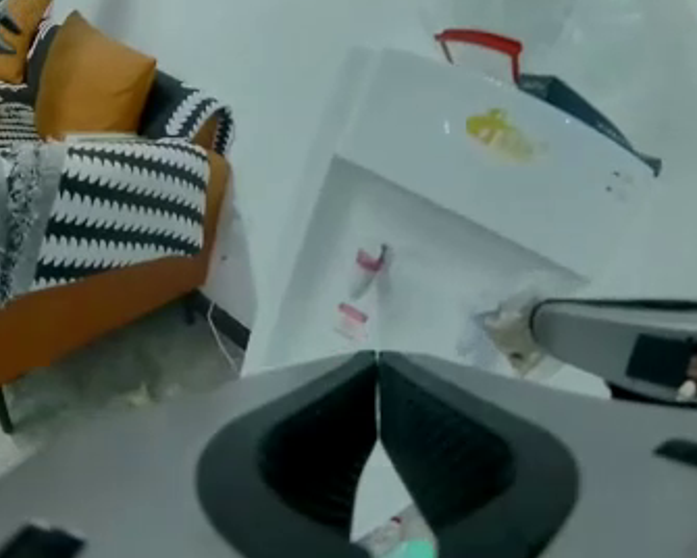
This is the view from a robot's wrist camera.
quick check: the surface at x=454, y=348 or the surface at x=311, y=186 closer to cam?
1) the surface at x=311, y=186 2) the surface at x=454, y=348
1

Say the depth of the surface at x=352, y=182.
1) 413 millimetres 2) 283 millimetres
2

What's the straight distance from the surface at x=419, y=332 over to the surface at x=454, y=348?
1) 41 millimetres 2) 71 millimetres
1

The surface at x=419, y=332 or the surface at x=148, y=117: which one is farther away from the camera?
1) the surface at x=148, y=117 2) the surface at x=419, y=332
1

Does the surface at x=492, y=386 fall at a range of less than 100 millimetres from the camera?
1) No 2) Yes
2

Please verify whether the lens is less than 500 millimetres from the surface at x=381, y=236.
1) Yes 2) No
1

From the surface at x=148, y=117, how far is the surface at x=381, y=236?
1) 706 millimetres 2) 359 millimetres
1

